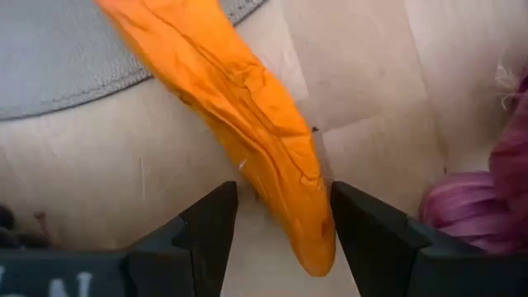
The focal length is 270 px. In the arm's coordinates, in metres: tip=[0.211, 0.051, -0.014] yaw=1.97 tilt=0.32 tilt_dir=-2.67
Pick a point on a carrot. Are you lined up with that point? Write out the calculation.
Carrot: at (247, 140)
Going straight down, the gripper lands at: (289, 193)
Offset right in the image ≈ -0.016 m
Offset up in the image ≈ 0.022 m
Image right, in the arm's axes = (cos(yaw), sin(yaw)) = (cos(1.97), sin(1.97)) = (-0.389, 0.921)
Image up, in the arm's axes = (-sin(yaw), cos(yaw)) = (-0.921, -0.389)
Move = offset right × image right + offset up × image up = -0.016 × (-0.389, 0.921) + 0.022 × (-0.921, -0.389) = (-0.014, -0.023) m
New position = tip + move = (0.211, 0.051) + (-0.014, -0.023) = (0.197, 0.028) m
Length of the move = √((-0.014)² + (-0.023)²) = 0.027 m
Lined up (within 0.02 m)? 0.027 ≥ 0.02, so no
